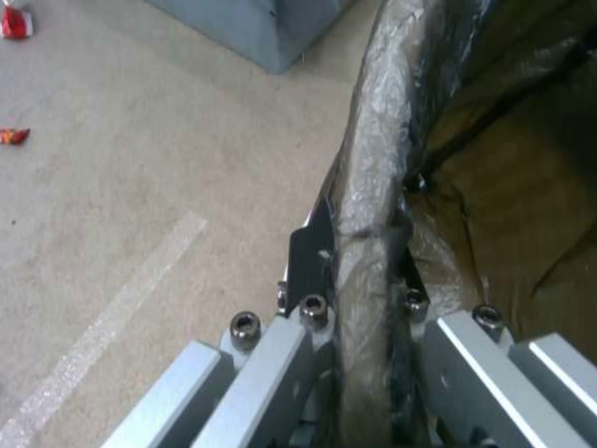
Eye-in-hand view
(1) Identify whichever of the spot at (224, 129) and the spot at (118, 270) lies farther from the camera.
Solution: spot at (224, 129)
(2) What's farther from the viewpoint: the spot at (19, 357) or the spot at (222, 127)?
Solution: spot at (222, 127)
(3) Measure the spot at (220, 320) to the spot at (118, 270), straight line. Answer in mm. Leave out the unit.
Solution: 196
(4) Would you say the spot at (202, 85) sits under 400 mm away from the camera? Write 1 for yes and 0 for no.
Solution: 0
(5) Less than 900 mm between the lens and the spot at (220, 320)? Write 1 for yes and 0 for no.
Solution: 1
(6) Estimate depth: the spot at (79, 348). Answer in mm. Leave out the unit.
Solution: 498
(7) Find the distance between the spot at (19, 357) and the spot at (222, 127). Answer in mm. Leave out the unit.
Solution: 459
